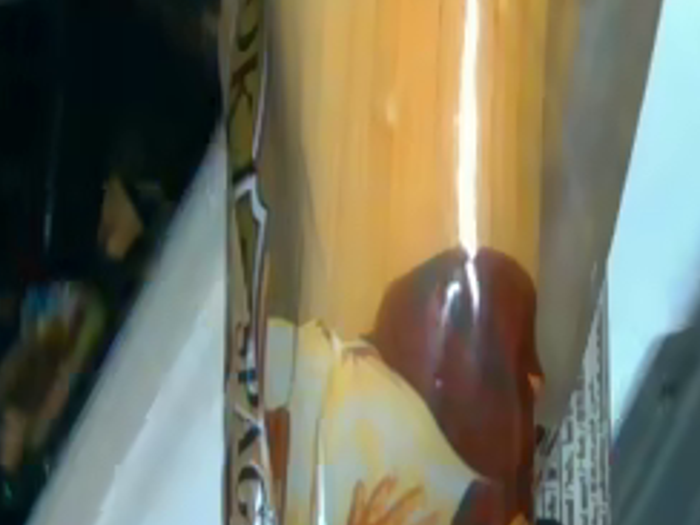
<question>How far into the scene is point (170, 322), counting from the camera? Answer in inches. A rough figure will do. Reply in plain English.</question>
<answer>From where the picture was taken, point (170, 322) is about 16 inches away.</answer>
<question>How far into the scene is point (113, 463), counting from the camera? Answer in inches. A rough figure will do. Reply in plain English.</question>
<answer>From where the picture was taken, point (113, 463) is about 16 inches away.</answer>
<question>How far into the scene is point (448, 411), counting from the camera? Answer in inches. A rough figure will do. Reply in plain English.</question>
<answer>From where the picture was taken, point (448, 411) is about 3 inches away.</answer>
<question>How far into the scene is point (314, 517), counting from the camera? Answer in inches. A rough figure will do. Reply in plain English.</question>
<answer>From where the picture was taken, point (314, 517) is about 3 inches away.</answer>
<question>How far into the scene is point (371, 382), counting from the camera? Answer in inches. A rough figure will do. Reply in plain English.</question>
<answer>From where the picture was taken, point (371, 382) is about 3 inches away.</answer>
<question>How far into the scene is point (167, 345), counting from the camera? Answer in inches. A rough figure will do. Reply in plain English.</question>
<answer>From where the picture was taken, point (167, 345) is about 16 inches away.</answer>
